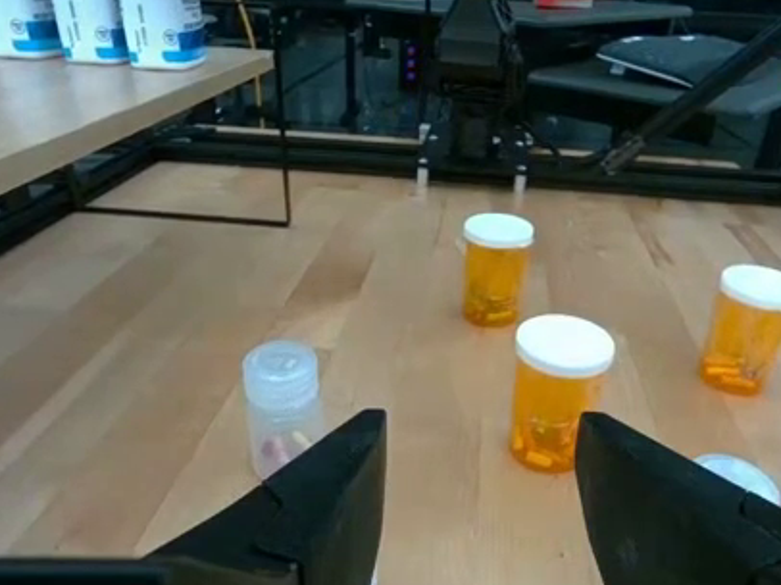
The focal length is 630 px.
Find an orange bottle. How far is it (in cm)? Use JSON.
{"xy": [762, 293], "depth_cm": 34.3}
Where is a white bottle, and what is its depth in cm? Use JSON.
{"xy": [156, 37], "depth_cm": 39.2}
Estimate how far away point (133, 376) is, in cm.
36.0
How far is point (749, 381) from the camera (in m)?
0.369
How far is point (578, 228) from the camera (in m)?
0.607
